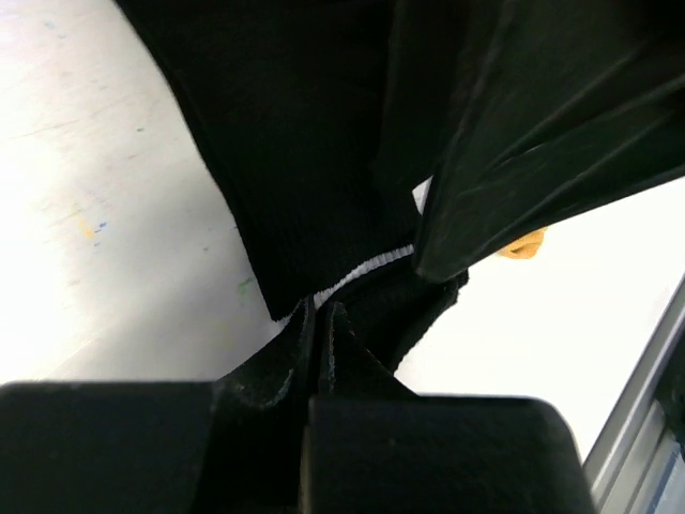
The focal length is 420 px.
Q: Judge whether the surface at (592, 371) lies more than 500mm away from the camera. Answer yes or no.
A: no
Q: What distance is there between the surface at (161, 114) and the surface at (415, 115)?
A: 83mm
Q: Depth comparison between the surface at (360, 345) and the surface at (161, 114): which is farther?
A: I'd go with the surface at (161, 114).
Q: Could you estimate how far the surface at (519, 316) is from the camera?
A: 222mm or so.
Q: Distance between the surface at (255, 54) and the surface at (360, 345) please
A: About 109mm.
